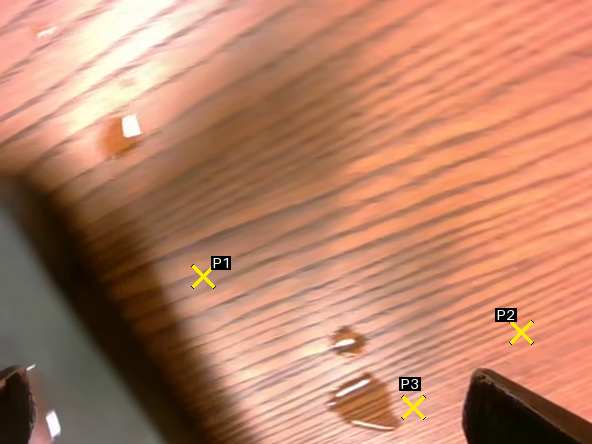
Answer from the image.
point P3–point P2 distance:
5.6 cm
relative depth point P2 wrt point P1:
3.1 cm
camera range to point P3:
20.4 cm
